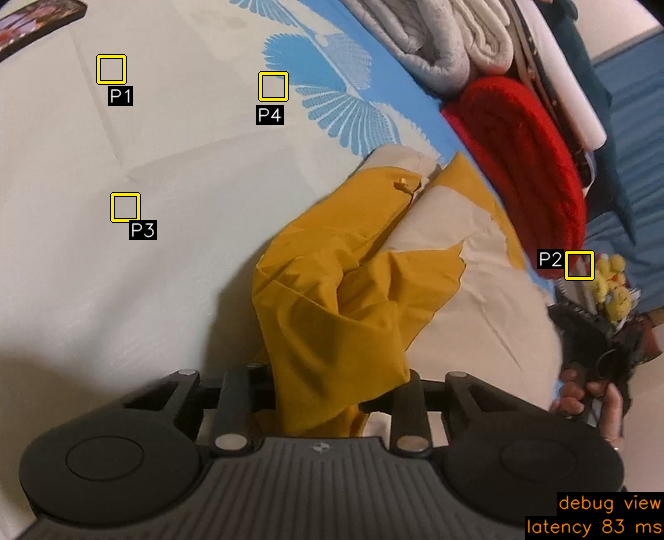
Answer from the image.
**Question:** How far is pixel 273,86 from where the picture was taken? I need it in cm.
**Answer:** about 27.6 cm

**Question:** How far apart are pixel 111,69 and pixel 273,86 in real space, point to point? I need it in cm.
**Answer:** about 16.7 cm

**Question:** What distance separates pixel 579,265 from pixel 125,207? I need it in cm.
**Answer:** about 160.3 cm

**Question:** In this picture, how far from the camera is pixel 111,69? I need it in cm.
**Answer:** about 15.9 cm

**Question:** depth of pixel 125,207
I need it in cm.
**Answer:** about 14.8 cm

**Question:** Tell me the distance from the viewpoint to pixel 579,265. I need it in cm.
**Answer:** about 107.9 cm

